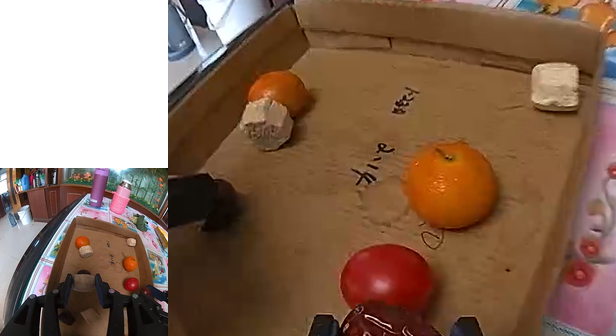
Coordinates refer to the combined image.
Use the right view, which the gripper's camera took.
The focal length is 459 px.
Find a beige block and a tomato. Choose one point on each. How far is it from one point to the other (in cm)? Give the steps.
Beige block: at (266, 124), depth ≈ 22.4 cm
Tomato: at (387, 278), depth ≈ 15.2 cm
Offset in the image plane ≈ 9.1 cm
Depth offset = 22.4 − 15.2 = 7.2 cm
Distance = √(offset in the image plane² + depth offset²) = √(9.1² + 7.2²) = 11.6 cm
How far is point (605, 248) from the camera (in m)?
0.173
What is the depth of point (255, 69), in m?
0.275
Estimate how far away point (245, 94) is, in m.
0.270
